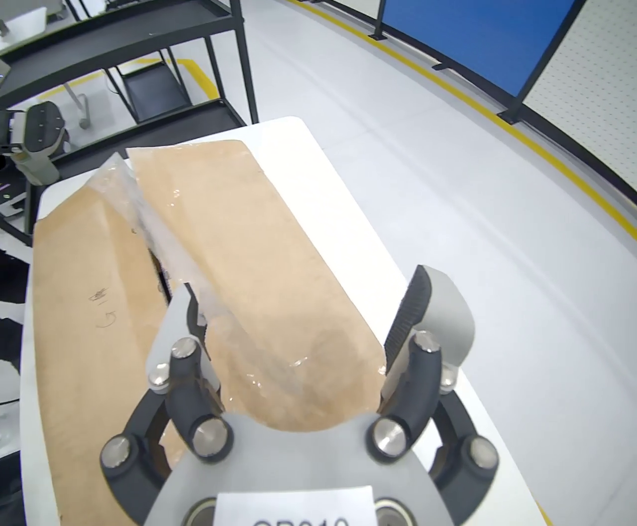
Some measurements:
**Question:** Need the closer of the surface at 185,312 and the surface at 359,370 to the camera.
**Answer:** the surface at 185,312

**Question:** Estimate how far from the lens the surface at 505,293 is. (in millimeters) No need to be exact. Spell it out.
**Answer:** one thousand six millimetres

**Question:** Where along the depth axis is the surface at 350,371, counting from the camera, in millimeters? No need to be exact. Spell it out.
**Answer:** one hundred sixty-four millimetres

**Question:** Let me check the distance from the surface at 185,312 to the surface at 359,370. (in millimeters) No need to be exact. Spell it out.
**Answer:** one hundred twenty-one millimetres

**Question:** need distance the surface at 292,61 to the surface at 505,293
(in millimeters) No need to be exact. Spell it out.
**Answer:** two thousand two hundred five millimetres

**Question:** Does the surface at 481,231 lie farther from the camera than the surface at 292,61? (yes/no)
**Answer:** no

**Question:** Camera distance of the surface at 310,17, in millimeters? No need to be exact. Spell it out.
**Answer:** two thousand three hundred forty-three millimetres

